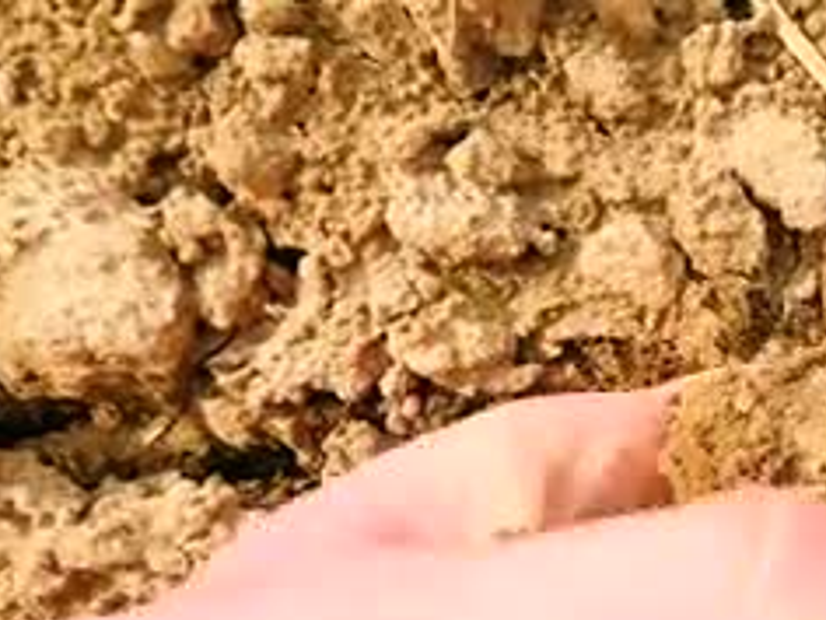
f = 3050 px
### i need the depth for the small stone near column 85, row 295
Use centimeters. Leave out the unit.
32.8

